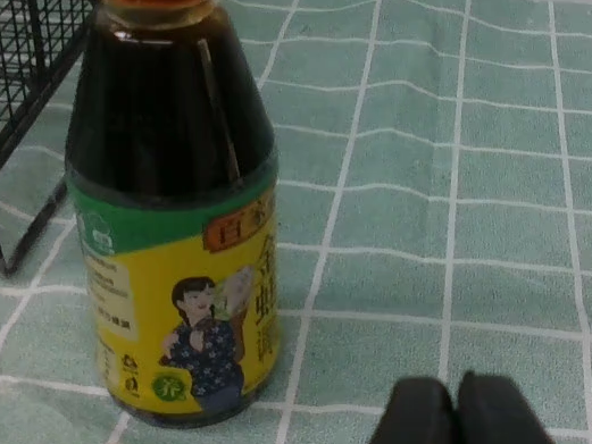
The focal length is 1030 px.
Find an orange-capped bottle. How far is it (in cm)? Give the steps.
Position in the image: (167, 134)
Endpoints: (73, 99), (260, 98)
Apparent span = sqrt((260 - 73)**2 + (99 - 98)**2) = 187 px
True span ~ 4.7 cm
Distance from the camera = focal length * true span / apparent span = 1030 * 4.7 / 187 = 25.9 cm
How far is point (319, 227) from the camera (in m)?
0.400
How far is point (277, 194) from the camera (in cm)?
41.7
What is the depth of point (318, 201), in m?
0.414
